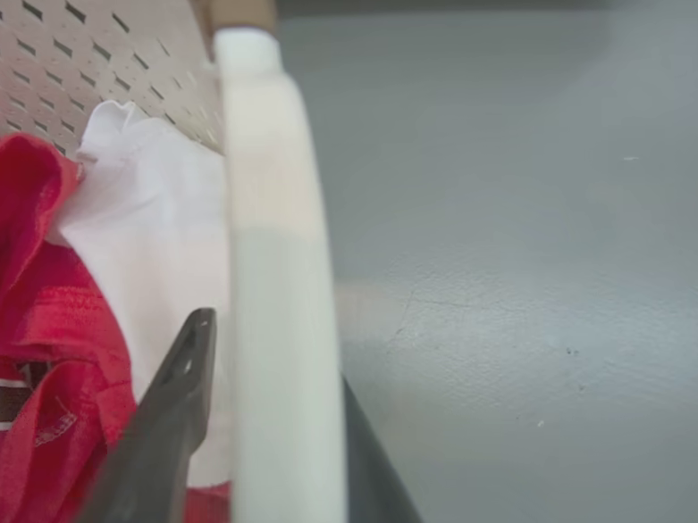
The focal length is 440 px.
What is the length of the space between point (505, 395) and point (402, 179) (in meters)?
0.097

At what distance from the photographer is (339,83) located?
0.206m

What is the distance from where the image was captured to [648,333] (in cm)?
18.5

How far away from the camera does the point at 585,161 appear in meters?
0.196

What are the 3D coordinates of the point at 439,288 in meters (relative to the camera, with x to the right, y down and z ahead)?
(0.036, 0.012, 0.191)

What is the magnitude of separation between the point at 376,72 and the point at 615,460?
182 mm

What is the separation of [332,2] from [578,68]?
0.106 m

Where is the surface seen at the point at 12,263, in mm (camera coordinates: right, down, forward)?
(-114, 0, 134)

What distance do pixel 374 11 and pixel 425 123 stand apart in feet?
0.187

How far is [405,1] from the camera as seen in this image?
21.0cm

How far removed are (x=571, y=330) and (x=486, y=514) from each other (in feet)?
0.259

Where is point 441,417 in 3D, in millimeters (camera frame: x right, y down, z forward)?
(37, 63, 183)

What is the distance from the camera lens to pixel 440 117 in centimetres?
20.1

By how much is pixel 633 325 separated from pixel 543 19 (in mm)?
127

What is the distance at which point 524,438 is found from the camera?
180 millimetres

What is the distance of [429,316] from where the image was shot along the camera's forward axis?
18.9 centimetres

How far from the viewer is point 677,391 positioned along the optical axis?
0.595 feet

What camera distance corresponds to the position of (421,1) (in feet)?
0.689
